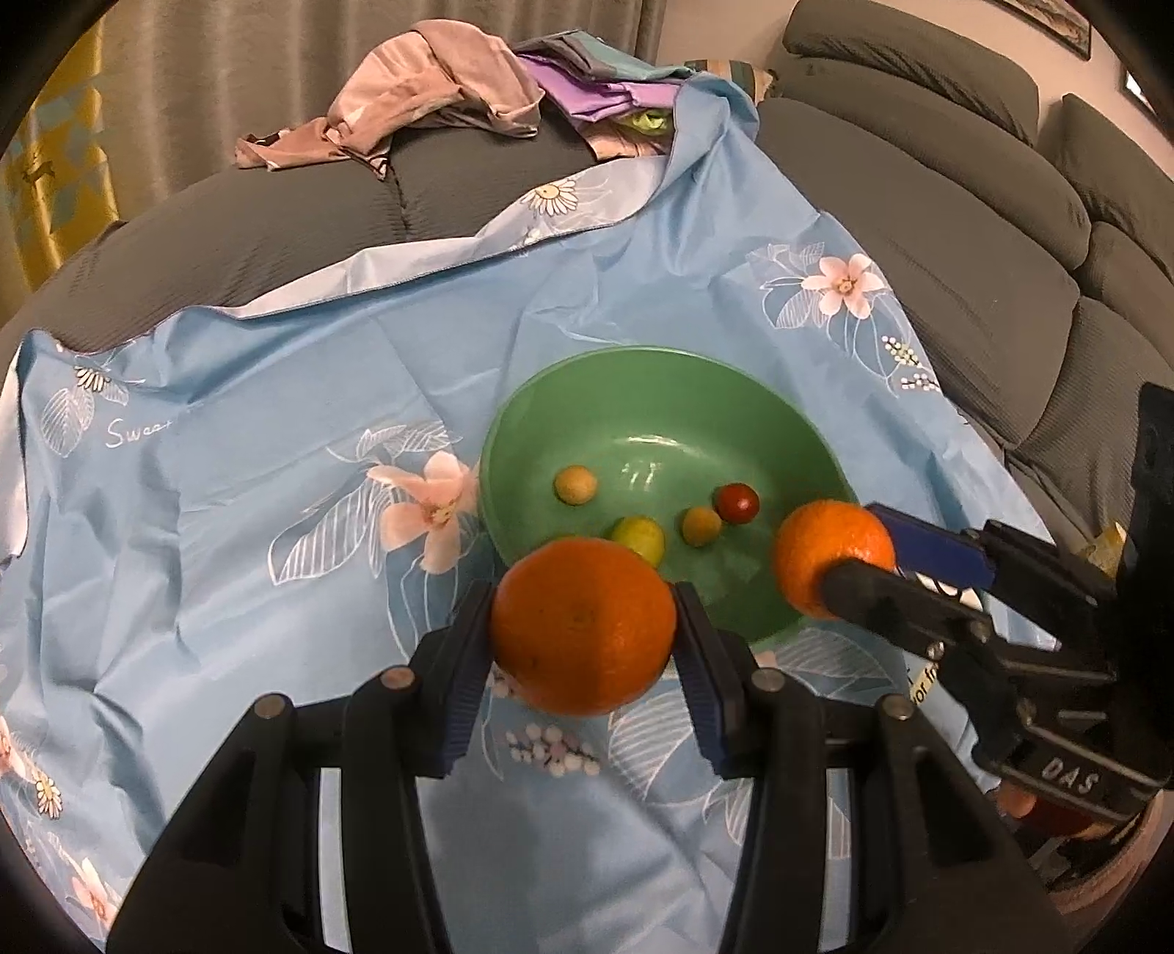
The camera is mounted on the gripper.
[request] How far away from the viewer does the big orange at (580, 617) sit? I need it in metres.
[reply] 0.090 m
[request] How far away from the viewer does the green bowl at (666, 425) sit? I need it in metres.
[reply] 0.321 m
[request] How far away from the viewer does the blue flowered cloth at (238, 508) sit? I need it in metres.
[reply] 0.260 m
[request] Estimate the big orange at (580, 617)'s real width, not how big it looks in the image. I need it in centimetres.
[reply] 4.2 cm
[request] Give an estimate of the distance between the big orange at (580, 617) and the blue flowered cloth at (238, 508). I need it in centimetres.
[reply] 31.0 cm
